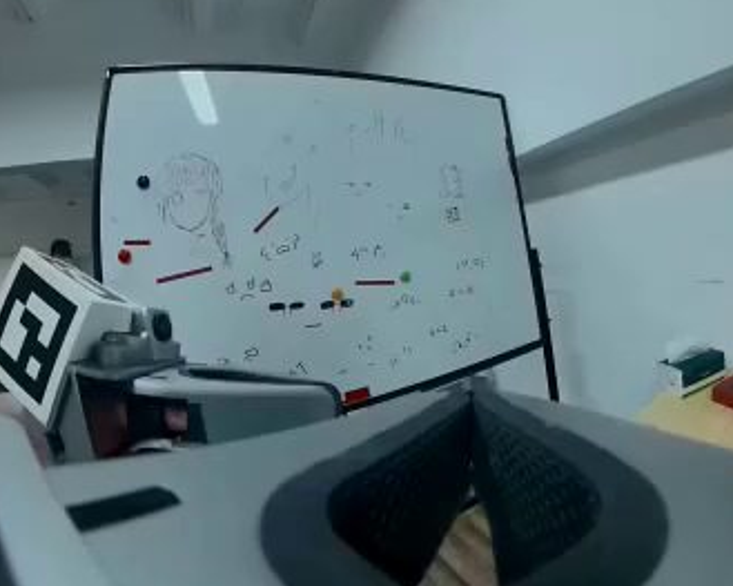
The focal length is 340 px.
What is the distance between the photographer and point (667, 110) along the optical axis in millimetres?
545

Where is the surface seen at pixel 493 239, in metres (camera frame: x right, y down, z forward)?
(0.382, -0.158, 0.960)

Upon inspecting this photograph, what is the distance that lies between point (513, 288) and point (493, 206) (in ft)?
0.89

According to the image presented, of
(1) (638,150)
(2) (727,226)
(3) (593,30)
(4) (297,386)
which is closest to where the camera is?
(4) (297,386)

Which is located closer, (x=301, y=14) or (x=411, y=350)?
(x=411, y=350)

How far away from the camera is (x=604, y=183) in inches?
32.21

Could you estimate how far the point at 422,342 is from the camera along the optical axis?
906 mm

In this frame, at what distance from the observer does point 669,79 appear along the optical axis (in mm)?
438

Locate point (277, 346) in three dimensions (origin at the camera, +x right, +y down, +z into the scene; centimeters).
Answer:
(-20.7, 12.4, 81.5)

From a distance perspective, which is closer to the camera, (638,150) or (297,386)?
(297,386)

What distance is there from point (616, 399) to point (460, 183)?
0.92 metres

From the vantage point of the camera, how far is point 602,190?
833mm

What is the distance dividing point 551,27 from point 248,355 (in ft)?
4.04

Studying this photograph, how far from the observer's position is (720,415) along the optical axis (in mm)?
434

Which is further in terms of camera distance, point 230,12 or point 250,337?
point 230,12

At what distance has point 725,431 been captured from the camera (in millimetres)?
394

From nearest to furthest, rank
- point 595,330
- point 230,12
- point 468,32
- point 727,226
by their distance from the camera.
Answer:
point 727,226 < point 595,330 < point 468,32 < point 230,12

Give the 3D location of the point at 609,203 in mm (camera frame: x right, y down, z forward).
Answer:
(738, -259, 822)

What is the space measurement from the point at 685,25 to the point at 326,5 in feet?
8.12

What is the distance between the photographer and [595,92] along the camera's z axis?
0.63 metres

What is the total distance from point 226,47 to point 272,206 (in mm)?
2608

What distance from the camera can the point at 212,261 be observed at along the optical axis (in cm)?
77.4

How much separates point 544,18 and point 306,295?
1079 millimetres
